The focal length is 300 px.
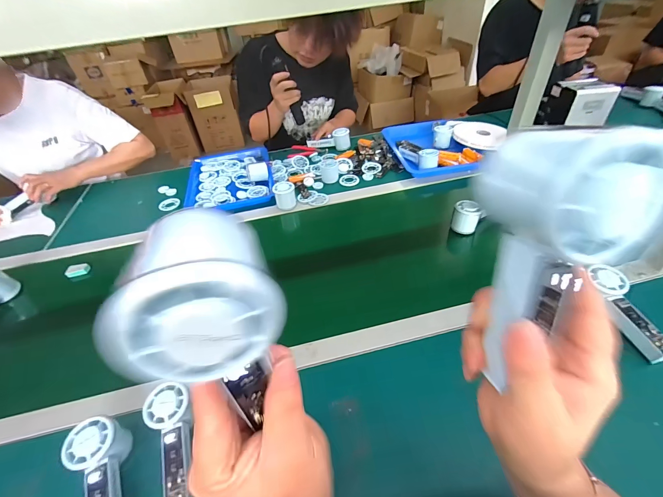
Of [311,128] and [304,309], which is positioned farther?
[311,128]

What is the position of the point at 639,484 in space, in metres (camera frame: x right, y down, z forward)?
(0.631, 0.483, 0.622)

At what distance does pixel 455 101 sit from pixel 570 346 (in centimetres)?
256.6

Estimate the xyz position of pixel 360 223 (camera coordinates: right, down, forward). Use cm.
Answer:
(11.6, -10.1, 122.9)

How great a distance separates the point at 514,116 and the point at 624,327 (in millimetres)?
576

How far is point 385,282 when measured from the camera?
0.585m

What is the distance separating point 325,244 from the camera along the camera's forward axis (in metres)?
1.202

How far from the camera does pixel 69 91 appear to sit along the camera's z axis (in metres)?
0.945

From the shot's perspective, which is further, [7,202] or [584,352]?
[7,202]

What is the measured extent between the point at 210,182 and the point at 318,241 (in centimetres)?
44.6

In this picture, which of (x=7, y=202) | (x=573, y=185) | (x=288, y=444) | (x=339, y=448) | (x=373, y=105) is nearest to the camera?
(x=573, y=185)

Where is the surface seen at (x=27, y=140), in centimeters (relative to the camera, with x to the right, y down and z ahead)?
(-96.1, -34.3, 96.2)

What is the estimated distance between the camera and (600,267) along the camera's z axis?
50.7 cm

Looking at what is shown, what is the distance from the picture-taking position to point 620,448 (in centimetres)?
65.0

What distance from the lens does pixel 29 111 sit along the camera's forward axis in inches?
36.71

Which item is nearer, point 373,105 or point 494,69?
point 494,69

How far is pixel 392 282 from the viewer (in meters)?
0.581

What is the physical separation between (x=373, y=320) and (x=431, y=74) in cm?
239.4

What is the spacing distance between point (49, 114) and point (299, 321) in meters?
1.054

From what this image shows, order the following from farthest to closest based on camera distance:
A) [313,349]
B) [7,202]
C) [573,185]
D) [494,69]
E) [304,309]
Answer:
1. [494,69]
2. [7,202]
3. [304,309]
4. [313,349]
5. [573,185]

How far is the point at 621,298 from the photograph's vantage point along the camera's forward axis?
1.577 feet

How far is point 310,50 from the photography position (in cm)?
94.0

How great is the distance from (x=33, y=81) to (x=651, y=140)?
1.365 meters
